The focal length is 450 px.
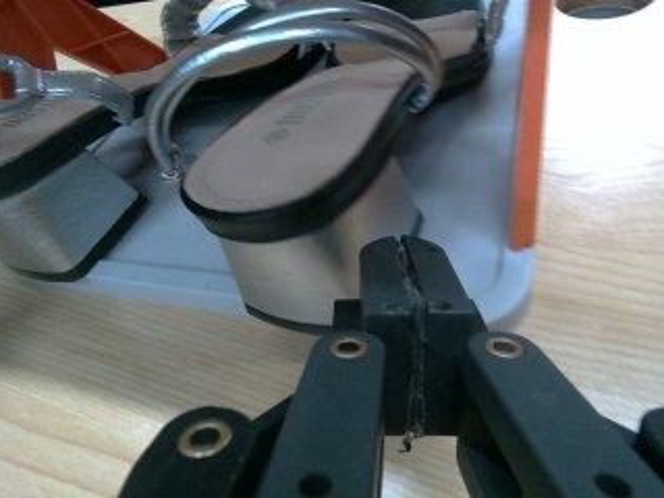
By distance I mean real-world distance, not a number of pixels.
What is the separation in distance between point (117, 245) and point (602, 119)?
21.4cm

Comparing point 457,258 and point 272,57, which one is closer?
point 457,258

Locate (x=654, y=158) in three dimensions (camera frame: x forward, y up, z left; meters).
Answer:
(0.161, 0.034, -0.122)

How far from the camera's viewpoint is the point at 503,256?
140 mm

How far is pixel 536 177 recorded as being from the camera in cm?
13.2

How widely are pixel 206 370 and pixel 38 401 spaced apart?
6.6 centimetres

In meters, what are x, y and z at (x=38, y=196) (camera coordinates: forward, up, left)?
(0.172, 0.020, 0.108)

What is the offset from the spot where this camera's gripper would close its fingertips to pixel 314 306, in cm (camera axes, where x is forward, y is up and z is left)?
(0.0, -0.8, 2.0)

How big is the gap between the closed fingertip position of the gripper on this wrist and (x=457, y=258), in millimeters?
43

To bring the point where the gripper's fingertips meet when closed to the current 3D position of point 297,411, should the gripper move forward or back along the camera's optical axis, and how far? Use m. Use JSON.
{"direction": "back", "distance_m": 0.055}

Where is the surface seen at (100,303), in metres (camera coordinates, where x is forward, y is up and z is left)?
(0.194, -0.023, 0.096)

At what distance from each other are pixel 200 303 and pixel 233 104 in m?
0.131

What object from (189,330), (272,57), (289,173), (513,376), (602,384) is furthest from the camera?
(272,57)

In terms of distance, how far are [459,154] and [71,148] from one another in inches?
5.93

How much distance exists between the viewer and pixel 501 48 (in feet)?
0.706

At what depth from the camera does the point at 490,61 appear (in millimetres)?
208

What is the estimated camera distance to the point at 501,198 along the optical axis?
15.7cm

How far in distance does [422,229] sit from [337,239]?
0.061m

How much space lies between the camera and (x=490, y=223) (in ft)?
0.497

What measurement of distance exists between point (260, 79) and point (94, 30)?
0.096 meters

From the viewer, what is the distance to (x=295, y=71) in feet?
0.845

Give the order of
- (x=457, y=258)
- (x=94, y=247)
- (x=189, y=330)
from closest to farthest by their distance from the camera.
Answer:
(x=457, y=258) → (x=189, y=330) → (x=94, y=247)

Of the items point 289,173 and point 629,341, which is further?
point 629,341

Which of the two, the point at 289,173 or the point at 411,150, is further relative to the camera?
the point at 411,150

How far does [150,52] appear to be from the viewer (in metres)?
0.290

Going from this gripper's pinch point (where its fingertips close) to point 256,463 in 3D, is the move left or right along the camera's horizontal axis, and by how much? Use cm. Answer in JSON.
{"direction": "left", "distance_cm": 2.5}

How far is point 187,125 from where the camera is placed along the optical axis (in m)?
0.253
